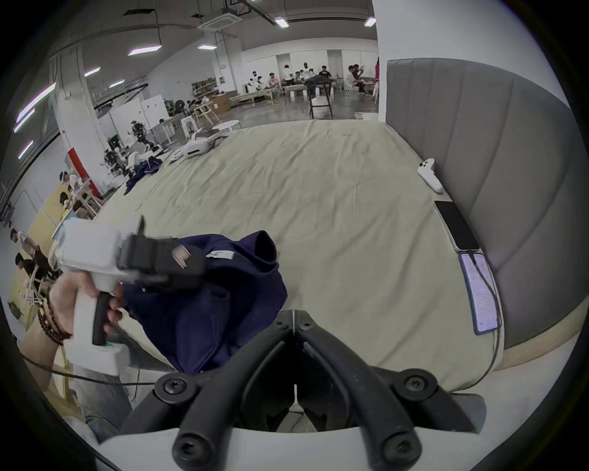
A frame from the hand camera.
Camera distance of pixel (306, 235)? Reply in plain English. Estimated at 32.9cm.
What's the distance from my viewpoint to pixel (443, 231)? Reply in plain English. Somewhere near 28.3cm.
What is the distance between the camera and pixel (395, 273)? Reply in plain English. Estimated at 25.2cm.
